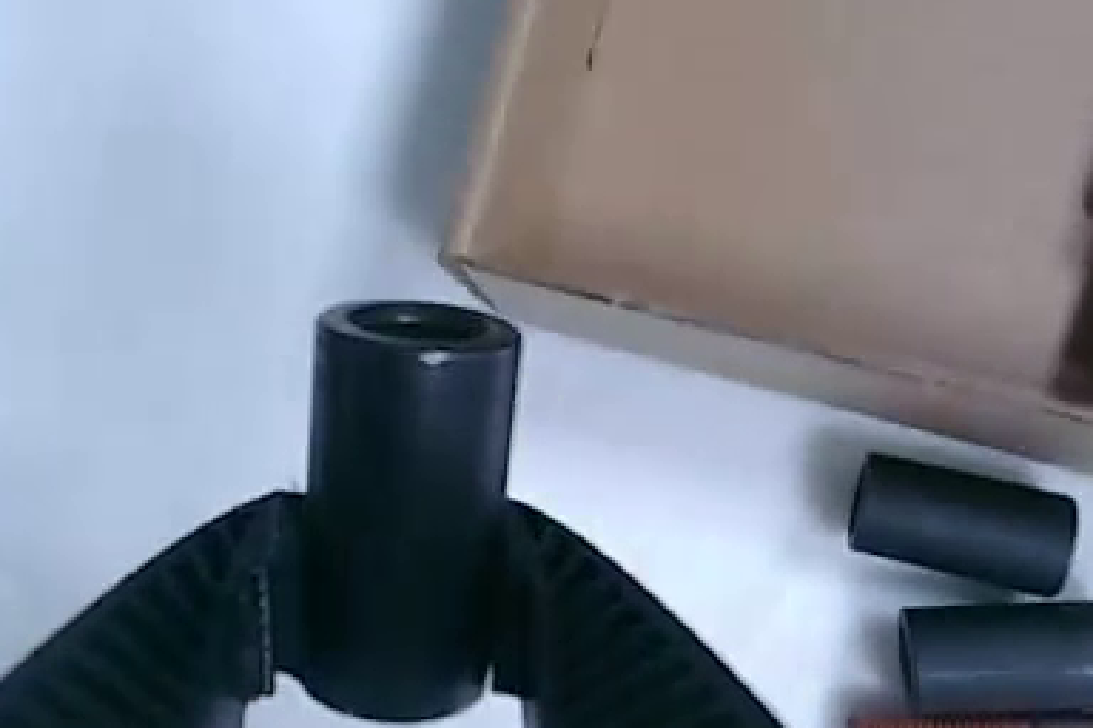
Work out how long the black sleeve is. ~4.2 centimeters.
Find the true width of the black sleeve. ~1.9 centimeters.
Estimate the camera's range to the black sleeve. ~11.9 centimeters.
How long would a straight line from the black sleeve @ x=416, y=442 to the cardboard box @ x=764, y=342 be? ~9.1 centimeters.
